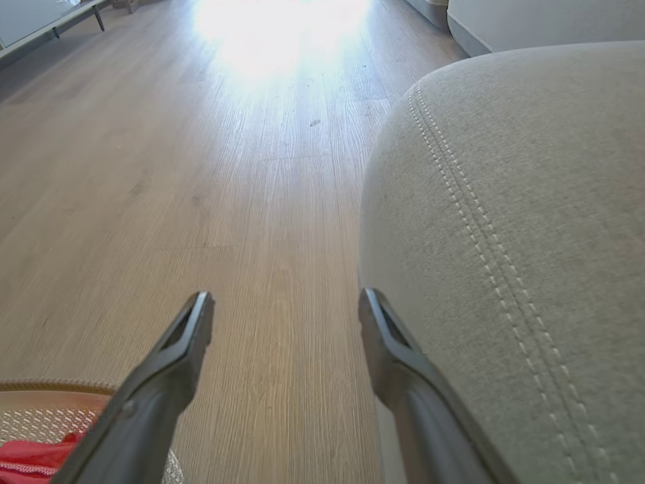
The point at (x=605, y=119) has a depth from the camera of 0.206 meters.
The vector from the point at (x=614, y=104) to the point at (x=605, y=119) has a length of 0.017 meters.
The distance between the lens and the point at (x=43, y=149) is 0.997 meters.
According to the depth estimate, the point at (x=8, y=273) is 0.634 meters from the camera.
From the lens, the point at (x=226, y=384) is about 0.468 meters away.
